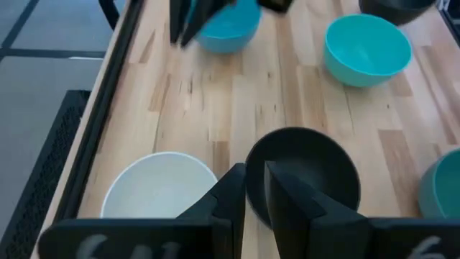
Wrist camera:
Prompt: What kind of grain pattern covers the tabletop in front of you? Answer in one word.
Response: Wood

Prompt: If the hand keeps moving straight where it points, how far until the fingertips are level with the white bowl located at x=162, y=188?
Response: The axial distance from the jaws to the white bowl located at x=162, y=188 is 0.202 m.

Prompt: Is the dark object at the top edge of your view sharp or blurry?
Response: It is blurry

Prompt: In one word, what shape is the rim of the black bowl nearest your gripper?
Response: Round

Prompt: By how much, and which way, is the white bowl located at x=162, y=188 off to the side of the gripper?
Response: The side-to-side move that centers the gripper on the white bowl located at x=162, y=188 is 0.116 m to the left.

